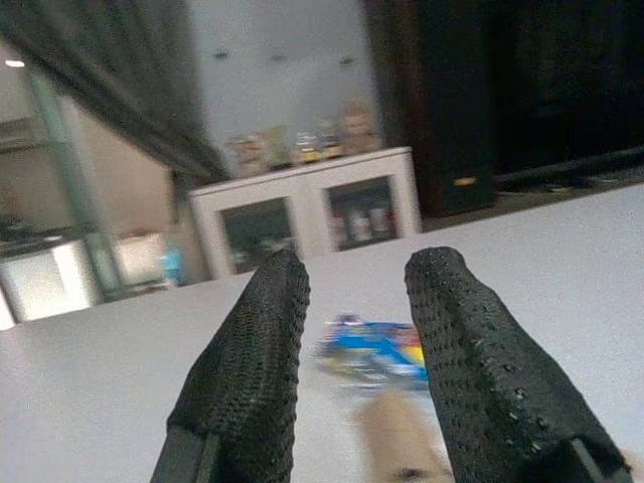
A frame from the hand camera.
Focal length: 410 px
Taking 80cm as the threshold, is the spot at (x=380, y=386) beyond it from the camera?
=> no
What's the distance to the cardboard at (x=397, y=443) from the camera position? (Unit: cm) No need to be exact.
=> Looks like 29cm.
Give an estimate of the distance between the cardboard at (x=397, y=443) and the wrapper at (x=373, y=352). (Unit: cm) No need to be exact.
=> They're about 11cm apart.
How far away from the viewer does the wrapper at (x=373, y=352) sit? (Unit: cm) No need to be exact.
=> It's roughly 39cm from the lens.
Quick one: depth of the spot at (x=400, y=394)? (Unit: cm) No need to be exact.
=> Estimated at 33cm.
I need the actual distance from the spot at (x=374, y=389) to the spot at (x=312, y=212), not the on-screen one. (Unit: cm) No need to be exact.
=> It's about 90cm.
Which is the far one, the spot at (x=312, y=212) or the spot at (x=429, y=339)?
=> It would be the spot at (x=312, y=212).
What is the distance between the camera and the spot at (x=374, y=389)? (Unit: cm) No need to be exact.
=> About 36cm from the camera.
